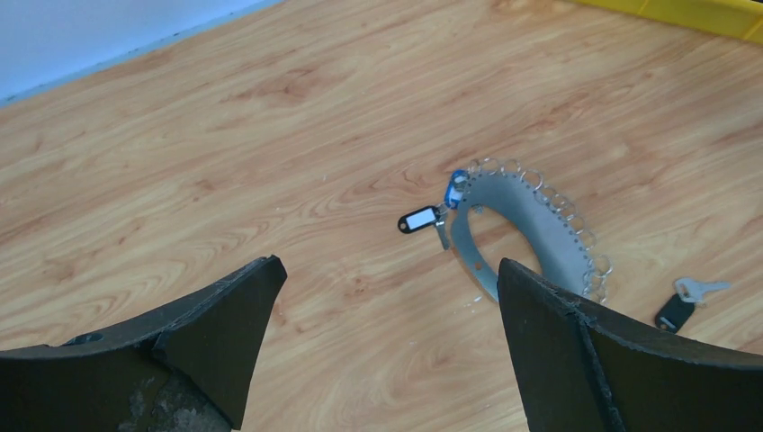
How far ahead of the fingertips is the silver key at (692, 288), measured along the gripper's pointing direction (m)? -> 0.109 metres
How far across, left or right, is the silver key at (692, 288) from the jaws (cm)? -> right by 30.5 centimetres
